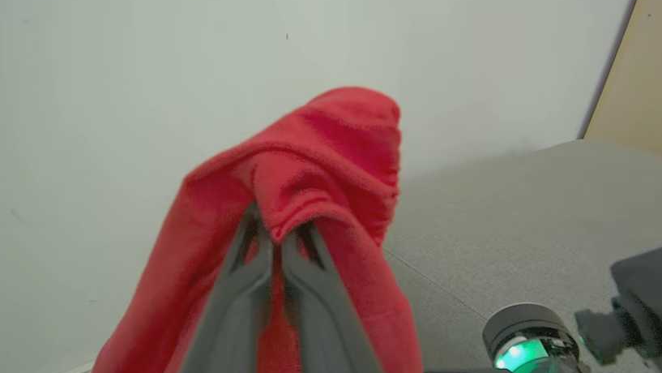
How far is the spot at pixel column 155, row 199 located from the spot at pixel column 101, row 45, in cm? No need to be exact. Around 24 centimetres, point to point.
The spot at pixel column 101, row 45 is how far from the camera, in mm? Around 449 millimetres.
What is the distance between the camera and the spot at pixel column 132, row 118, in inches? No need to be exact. The camera is 20 inches from the spot at pixel column 132, row 118.
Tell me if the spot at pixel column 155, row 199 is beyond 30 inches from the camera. no
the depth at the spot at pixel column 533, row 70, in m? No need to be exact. 1.24 metres or so.
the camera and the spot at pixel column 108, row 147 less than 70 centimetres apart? yes
